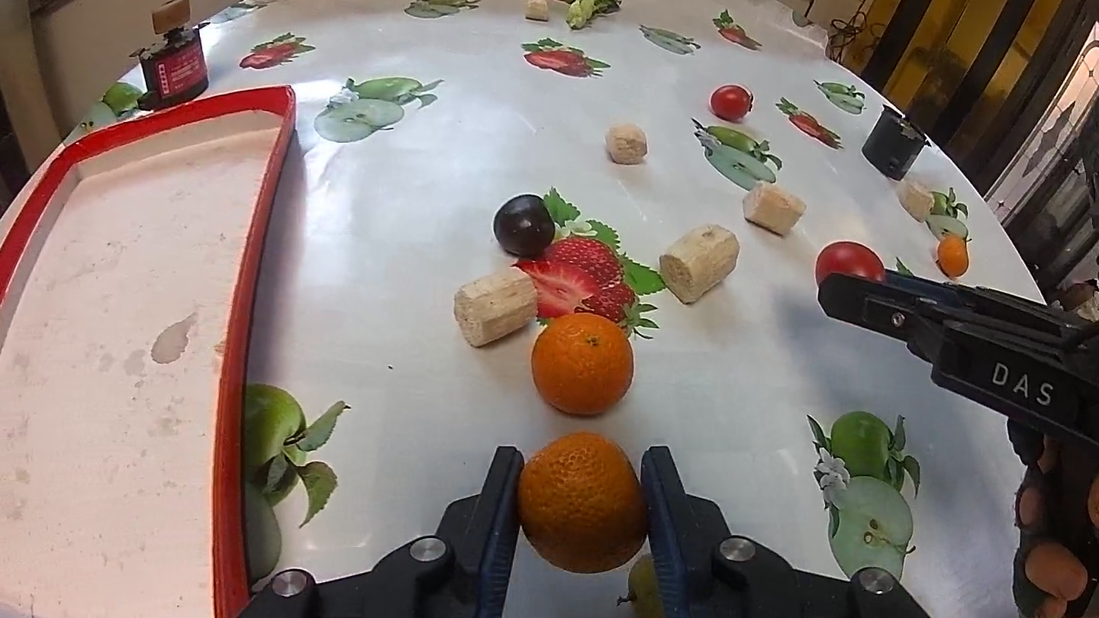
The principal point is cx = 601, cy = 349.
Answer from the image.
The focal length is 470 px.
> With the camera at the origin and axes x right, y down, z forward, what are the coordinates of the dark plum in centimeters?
(-2.6, -5.0, 19.8)
